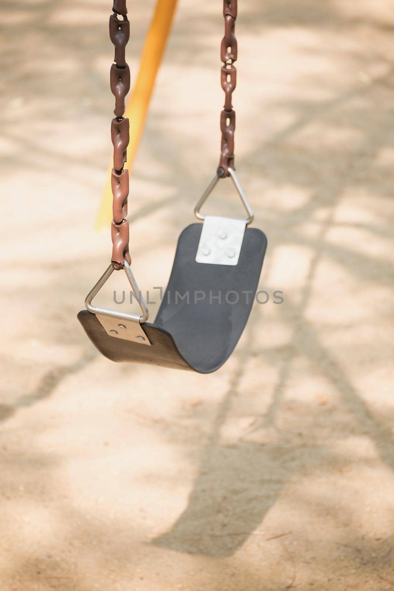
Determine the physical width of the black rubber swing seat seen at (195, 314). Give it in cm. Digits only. 16.0
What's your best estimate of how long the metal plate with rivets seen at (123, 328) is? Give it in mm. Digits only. 79
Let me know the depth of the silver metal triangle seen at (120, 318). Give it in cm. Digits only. 136.6
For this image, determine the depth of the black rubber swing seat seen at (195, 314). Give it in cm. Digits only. 178.1
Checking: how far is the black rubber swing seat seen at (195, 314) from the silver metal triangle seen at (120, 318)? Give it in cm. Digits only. 42.5
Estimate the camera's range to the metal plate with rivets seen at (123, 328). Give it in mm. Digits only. 1390
